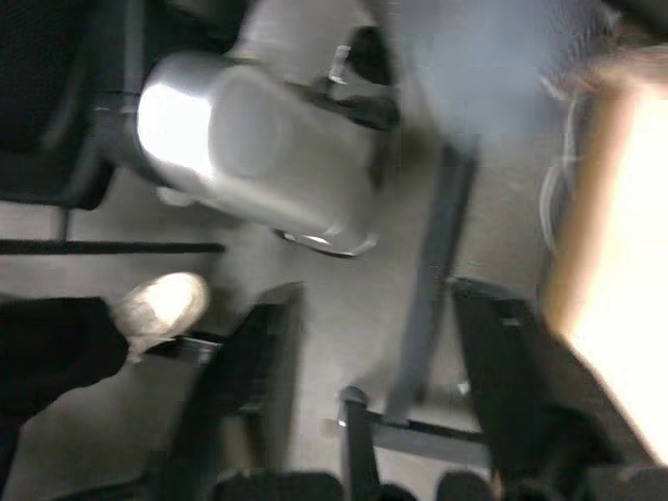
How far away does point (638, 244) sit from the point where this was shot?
15.2 centimetres
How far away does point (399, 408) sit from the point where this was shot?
83.9 centimetres
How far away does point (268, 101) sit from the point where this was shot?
23.6 centimetres
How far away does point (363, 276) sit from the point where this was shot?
83.1 centimetres
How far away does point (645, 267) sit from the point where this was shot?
15.2 centimetres
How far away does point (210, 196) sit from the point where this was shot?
22.9 centimetres
